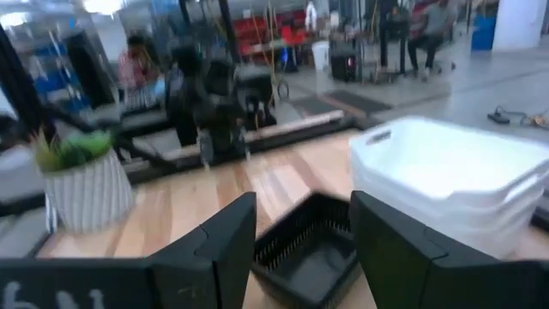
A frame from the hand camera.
Query: Say whether the black basket at pixel (305, 269) is less than 10 cm from the pincer tips.
(A) No
(B) Yes
Result: A
Query: Quick one: is the white basket at pixel (447, 171) leftward of the tool tip?
(A) Yes
(B) No
Result: B
Query: how far forward must the claw go to be level with the white basket at pixel (447, 171)
(A) 14.9 cm
(B) 7.7 cm
(C) 28.7 cm
Result: C
